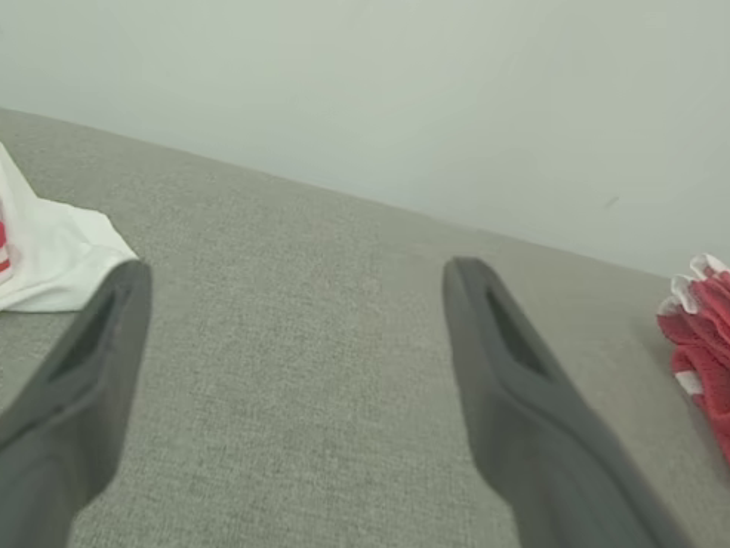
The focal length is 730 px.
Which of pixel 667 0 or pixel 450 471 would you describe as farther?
pixel 667 0

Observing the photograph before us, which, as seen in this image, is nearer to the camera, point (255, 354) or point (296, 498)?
point (296, 498)

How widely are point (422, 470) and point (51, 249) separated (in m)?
0.19

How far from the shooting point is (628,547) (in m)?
0.07

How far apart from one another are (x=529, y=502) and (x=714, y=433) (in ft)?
1.03

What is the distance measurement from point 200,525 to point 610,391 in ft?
0.71

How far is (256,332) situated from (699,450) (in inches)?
8.19

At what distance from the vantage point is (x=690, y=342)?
0.39 metres

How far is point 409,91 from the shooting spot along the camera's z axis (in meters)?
0.64

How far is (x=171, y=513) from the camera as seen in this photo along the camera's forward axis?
0.764ft

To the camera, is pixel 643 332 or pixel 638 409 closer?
pixel 638 409

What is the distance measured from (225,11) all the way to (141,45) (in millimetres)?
83

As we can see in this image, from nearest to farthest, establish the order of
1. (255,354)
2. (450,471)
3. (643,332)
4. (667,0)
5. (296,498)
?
1. (296,498)
2. (450,471)
3. (255,354)
4. (643,332)
5. (667,0)

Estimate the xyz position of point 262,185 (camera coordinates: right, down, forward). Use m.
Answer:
(-0.069, -0.061, 0.482)

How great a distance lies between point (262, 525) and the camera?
0.786ft

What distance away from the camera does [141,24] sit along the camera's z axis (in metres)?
0.61

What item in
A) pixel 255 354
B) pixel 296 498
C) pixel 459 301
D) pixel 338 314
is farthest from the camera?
pixel 338 314

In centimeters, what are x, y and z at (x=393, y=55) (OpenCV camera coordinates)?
(2.5, -19.2, 62.7)

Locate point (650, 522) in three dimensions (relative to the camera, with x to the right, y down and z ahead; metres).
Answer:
(0.027, 0.023, 0.070)

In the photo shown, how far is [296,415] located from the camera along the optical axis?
0.931 feet

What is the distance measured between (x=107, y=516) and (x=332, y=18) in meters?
0.49

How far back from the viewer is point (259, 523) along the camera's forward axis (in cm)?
24.0

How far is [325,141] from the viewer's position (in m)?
0.66
